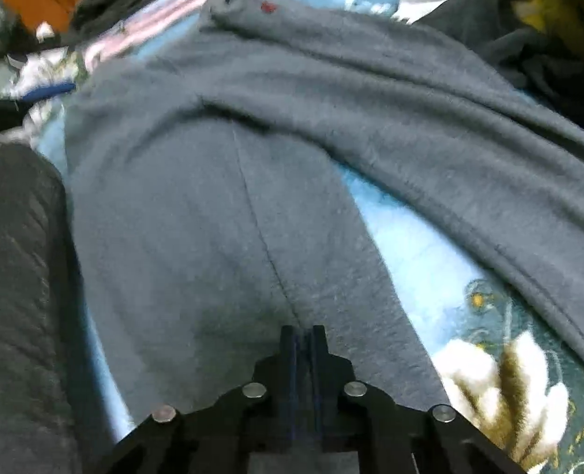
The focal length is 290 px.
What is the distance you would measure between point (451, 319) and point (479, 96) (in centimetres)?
16.6

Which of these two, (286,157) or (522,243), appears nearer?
(522,243)

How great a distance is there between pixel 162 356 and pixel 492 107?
27.4 cm

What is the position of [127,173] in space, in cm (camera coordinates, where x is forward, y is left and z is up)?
(19.1, 12.5, 5.1)

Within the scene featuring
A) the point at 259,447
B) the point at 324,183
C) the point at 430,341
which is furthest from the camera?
the point at 324,183

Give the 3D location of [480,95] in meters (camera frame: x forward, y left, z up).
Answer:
(0.164, -0.141, 0.111)

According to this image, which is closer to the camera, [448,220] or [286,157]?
[448,220]

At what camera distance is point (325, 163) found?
167mm

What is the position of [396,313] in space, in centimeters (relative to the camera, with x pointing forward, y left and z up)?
(12.6, -4.9, -3.6)

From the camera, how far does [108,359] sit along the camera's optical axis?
13.7 cm

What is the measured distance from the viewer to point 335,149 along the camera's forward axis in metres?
0.17

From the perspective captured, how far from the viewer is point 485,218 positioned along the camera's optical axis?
5.33 inches

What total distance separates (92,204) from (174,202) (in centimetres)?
8.4

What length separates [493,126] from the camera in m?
0.15

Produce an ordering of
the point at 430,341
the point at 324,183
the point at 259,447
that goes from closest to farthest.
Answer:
the point at 259,447 → the point at 430,341 → the point at 324,183

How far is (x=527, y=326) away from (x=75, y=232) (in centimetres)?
30.8

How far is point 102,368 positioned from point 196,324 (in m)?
0.08

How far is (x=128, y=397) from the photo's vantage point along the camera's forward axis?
0.12m

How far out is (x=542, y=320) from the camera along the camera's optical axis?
11.0cm

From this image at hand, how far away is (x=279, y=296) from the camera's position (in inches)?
5.39

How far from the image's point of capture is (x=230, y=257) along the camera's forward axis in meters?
0.15

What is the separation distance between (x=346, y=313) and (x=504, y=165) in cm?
14.0
